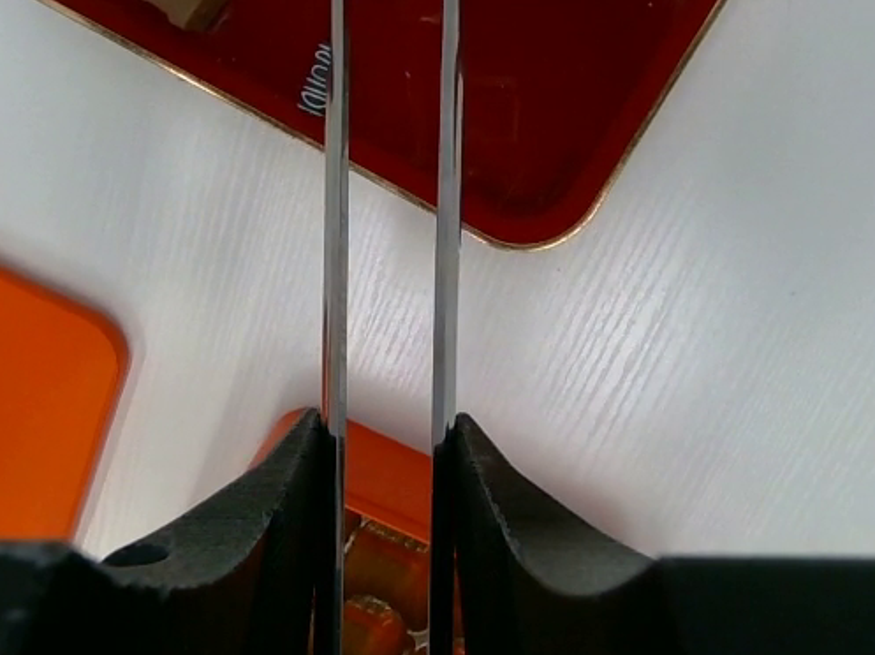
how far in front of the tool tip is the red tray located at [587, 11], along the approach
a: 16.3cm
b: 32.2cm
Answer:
a: 16.3cm
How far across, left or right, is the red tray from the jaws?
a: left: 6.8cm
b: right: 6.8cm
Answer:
b: right: 6.8cm
